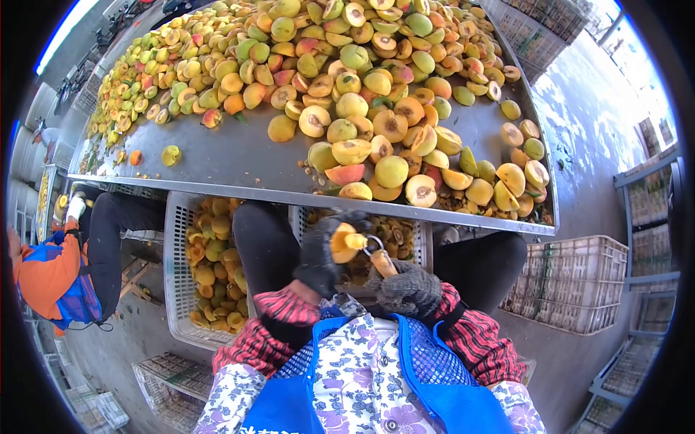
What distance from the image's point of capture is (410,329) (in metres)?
0.254

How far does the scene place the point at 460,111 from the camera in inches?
18.44

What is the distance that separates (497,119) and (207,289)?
3.514 ft

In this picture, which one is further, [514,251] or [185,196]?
[185,196]

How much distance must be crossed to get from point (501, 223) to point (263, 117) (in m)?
0.587

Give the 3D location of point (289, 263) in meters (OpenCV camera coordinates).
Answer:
(-0.105, 0.092, 0.394)

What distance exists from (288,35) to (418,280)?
566mm

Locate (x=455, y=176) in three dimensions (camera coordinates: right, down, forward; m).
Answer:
(0.207, -0.070, 0.386)

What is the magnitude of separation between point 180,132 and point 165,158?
0.325 ft

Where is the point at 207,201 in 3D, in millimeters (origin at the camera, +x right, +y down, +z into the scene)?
(-481, -42, 662)

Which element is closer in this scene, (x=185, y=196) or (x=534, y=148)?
(x=534, y=148)

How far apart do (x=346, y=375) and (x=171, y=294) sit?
0.685 meters

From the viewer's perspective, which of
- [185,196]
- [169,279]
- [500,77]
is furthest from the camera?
[185,196]

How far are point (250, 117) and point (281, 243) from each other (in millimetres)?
332

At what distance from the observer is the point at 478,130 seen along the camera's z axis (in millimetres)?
463

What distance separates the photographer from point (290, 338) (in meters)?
0.305

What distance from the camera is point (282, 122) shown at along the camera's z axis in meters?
0.440

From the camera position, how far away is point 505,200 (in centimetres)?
35.7

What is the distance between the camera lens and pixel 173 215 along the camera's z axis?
601 mm

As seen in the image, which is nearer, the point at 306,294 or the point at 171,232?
the point at 306,294

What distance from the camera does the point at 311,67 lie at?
42.1 centimetres

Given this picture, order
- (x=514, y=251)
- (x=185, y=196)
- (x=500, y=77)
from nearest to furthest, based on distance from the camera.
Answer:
(x=514, y=251) → (x=500, y=77) → (x=185, y=196)

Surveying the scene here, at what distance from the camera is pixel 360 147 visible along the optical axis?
38.2 centimetres
